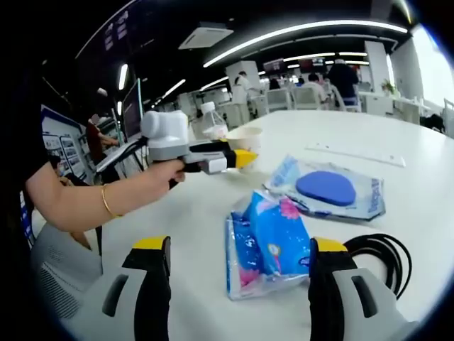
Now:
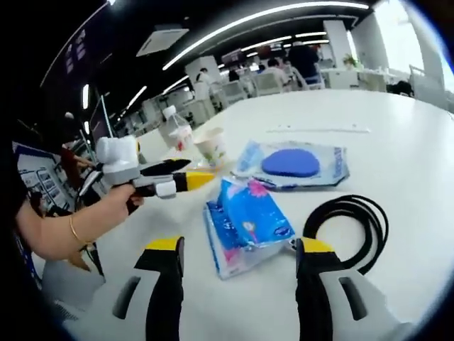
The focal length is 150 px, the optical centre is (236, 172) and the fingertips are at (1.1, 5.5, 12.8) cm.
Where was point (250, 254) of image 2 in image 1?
[271, 283]
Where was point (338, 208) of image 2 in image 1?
[368, 246]
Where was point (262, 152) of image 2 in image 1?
[299, 170]
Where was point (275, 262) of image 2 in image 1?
[293, 292]
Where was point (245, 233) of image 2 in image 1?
[269, 256]
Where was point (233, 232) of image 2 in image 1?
[254, 252]
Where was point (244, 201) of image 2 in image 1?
[273, 219]
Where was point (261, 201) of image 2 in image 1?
[291, 223]
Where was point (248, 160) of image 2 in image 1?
[283, 176]
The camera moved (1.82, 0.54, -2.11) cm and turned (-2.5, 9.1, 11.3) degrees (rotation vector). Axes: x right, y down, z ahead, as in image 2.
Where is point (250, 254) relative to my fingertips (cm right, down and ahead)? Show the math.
Same point in image 1: (271, 283)
Lens distortion: too large to triangulate
Depth by eye ~ 14.0 cm
Right of the camera ~ 1.5 cm
Down from the camera ~ 8.6 cm
From the fingertips = (right, down, depth) - fingertips = (1.5, 8.6, 14.0) - (1.1, 5.5, 12.8) = (0.4, 3.1, 1.2) cm
Would closing now pinch that exact spot? no
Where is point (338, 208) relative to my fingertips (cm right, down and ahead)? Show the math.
Same point in image 1: (368, 246)
Lens distortion: too large to triangulate
Depth by eye ~ 15.8 cm
Right of the camera ~ 13.3 cm
Down from the camera ~ 4.7 cm
From the fingertips = (right, down, depth) - fingertips = (13.3, 4.7, 15.8) - (1.1, 5.5, 12.8) = (12.2, -0.8, 3.0) cm
Would closing now pinch that exact spot? no
